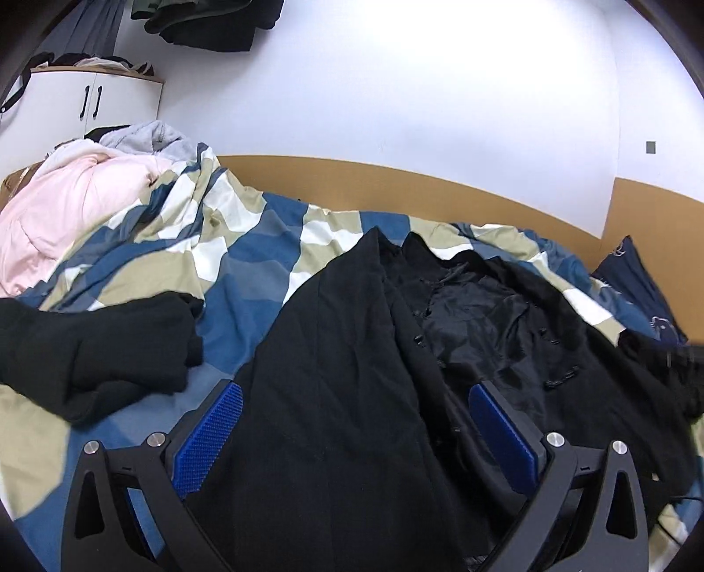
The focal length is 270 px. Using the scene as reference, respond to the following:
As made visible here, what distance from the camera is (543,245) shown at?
75.2 centimetres

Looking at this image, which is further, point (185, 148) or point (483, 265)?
point (185, 148)

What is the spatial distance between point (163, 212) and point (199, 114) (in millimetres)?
749

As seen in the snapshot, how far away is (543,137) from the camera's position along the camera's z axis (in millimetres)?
731

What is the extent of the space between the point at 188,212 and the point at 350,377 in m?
0.500

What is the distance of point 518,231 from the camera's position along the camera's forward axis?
80.9cm

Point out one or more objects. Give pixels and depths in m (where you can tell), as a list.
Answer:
- navy pillow (634,282)
- black coat (352,374): 0.239 m
- white cabinet (88,106)
- brown headboard (440,194): 0.881 m

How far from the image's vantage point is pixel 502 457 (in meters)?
0.072

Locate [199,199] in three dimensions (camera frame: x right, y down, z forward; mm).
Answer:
(-347, -229, 508)

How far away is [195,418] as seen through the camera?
7.5 cm

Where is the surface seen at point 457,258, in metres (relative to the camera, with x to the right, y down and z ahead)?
(0.222, -0.091, 0.542)

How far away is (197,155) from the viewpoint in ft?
2.025

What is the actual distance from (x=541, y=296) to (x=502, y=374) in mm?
262

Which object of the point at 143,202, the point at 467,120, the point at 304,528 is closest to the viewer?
the point at 304,528

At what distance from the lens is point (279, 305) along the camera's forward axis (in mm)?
359

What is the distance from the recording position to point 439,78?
0.694m

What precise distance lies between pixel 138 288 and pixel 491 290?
0.593 metres

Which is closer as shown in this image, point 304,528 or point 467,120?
point 304,528
